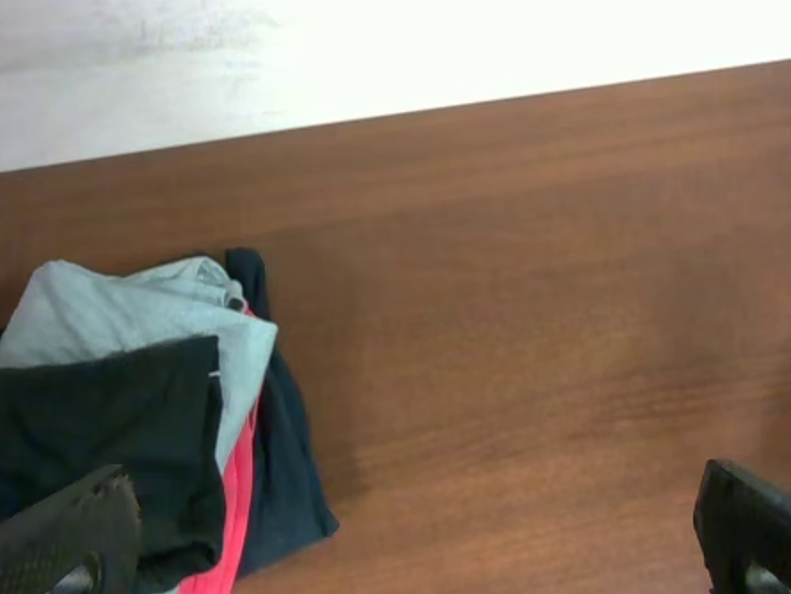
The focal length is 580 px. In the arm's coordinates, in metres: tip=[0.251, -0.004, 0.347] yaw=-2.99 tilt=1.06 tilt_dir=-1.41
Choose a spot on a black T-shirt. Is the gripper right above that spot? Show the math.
Black T-shirt: at (29, 449)
Spot straight below the gripper: below the image
Error right in the image ≈ -0.219 m
Error up in the image ≈ 0.079 m
Image right, in the arm's axes = (cos(yaw), sin(yaw)) = (cos(-2.99), sin(-2.99)) = (-0.989, -0.151)
Image up, in the arm's axes = (-sin(yaw), cos(yaw)) = (0.151, -0.989)
Move = error right * image right + error up * image up = -0.219 * (-0.989, -0.151) + 0.079 * (0.151, -0.989) = (0.229, -0.045) m
Goal = tip + move = (0.251, -0.004) + (0.229, -0.045) = (0.480, -0.049) m
Length of the move = sqrt(0.229^2 + (-0.045)^2) = 0.233 m
Lined up (within 0.02 m)? 0.233 >= 0.02, so no
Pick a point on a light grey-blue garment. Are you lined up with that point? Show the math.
Light grey-blue garment: at (118, 315)
Spot straight below the gripper: below the image
Error right in the image ≈ -0.202 m
Error up in the image ≈ 0.174 m
Image right, in the arm's axes = (cos(yaw), sin(yaw)) = (cos(-2.99), sin(-2.99)) = (-0.989, -0.151)
Image up, in the arm's axes = (-sin(yaw), cos(yaw)) = (0.151, -0.989)
Move = error right * image right + error up * image up = -0.202 * (-0.989, -0.151) + 0.174 * (0.151, -0.989) = (0.226, -0.142) m
Goal = tip + move = (0.251, -0.004) + (0.226, -0.142) = (0.477, -0.146) m
Length of the move = sqrt(0.226^2 + (-0.142)^2) = 0.267 m
Lined up (within 0.02 m)? 0.267 >= 0.02, so no
